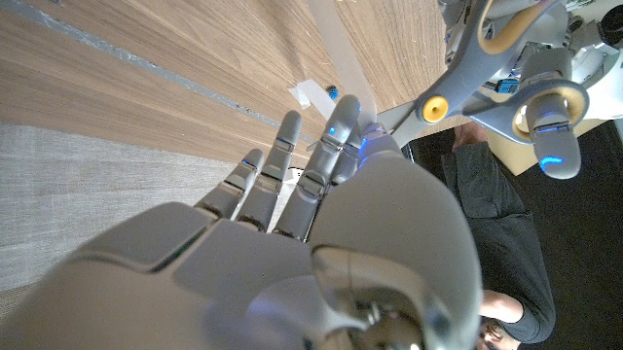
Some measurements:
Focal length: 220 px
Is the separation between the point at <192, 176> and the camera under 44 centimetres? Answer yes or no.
no
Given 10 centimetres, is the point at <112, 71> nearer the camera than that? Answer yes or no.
no
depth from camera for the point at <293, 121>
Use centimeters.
approx. 15.3 centimetres
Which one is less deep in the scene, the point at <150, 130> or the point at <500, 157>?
the point at <150, 130>
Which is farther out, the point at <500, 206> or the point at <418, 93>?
the point at <500, 206>
